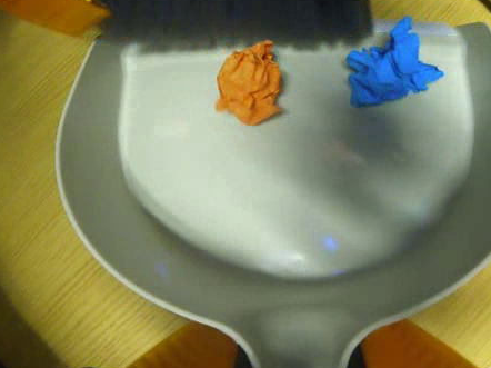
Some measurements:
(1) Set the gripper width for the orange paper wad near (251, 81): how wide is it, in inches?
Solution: 1.3 inches
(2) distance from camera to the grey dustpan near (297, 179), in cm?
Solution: 17.9 centimetres
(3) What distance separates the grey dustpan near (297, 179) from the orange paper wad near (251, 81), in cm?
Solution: 6.1 centimetres
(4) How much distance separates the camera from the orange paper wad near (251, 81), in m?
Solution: 0.179 metres
